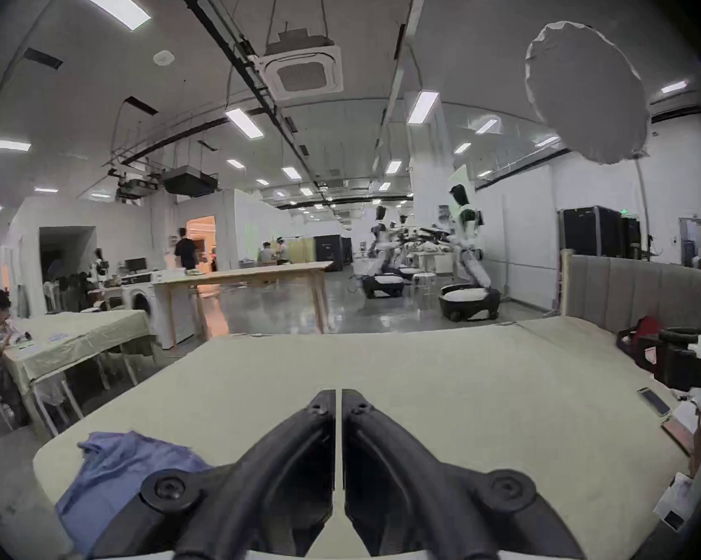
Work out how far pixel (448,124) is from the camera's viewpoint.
The range from the camera to pixel (448,124) is 6.03 m.
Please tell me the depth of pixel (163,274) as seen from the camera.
In this image, the depth of pixel (163,274) is roughly 1.95 m.
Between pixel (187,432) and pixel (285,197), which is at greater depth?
Given pixel (187,432) and pixel (285,197), the farther one from the lens is pixel (285,197).
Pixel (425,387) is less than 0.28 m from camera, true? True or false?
False
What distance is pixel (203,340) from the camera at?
Pixel (203,340) sits 2.30 m from the camera.
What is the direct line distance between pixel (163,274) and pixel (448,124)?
As the crow flies, pixel (163,274) to pixel (448,124) is 8.04 m.
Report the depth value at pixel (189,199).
From the viewpoint of this photo, pixel (189,199) is 6.26 m away.
